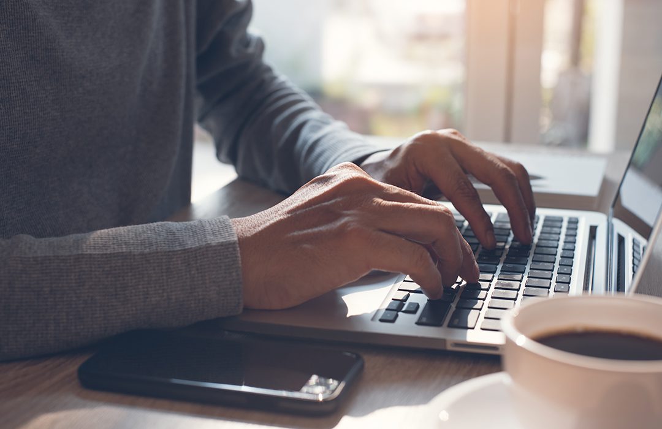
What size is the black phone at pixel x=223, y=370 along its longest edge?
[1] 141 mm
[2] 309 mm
1
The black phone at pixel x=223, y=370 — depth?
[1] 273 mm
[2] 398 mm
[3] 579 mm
3
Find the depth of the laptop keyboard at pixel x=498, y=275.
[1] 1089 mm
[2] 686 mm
2
